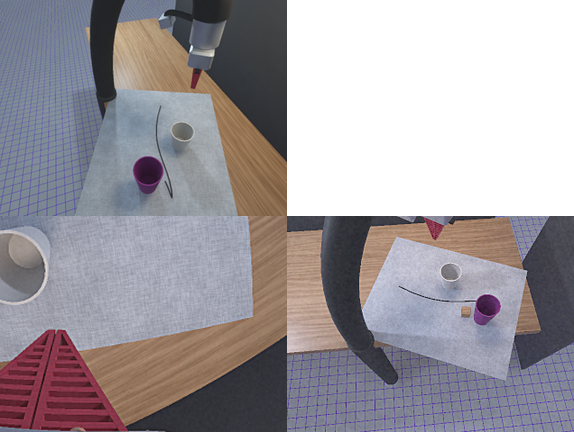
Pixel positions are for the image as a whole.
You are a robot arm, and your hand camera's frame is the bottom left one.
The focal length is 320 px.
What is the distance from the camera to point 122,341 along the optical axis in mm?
427

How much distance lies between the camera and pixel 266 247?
0.388m

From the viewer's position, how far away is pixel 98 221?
350mm

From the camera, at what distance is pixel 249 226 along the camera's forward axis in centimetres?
37.2

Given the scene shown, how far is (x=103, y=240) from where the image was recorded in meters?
0.361

